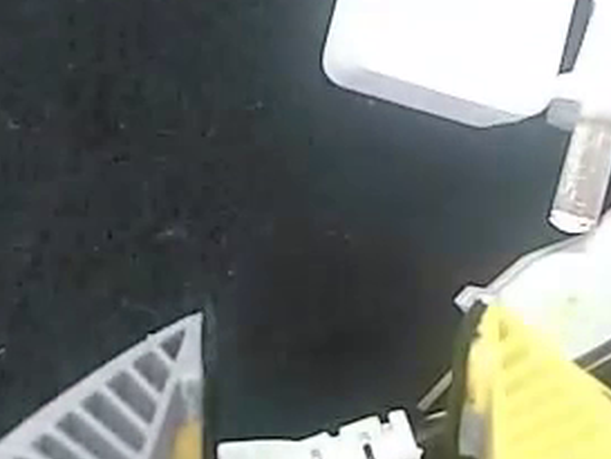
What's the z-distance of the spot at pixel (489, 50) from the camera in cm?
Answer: 13.8 cm.
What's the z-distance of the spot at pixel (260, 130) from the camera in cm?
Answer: 15.2 cm.
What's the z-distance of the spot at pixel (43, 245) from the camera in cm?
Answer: 15.0 cm.
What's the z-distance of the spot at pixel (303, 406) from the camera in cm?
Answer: 15.4 cm.
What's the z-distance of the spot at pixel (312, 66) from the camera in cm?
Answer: 15.3 cm.
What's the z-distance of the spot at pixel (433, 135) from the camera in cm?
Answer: 15.5 cm.
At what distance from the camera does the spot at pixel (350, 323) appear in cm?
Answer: 15.4 cm.
